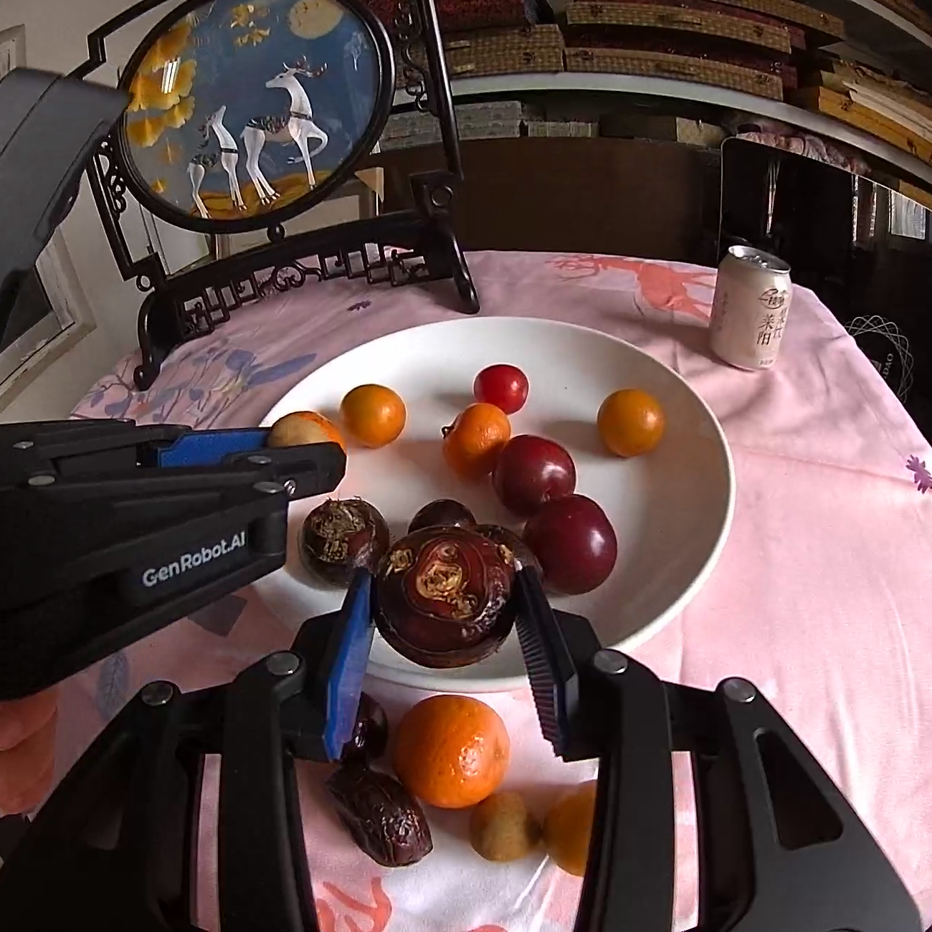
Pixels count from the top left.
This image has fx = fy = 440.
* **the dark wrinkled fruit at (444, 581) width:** 3.4 centimeters
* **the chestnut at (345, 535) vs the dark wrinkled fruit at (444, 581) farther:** the chestnut
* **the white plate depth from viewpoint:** 19.7 centimeters
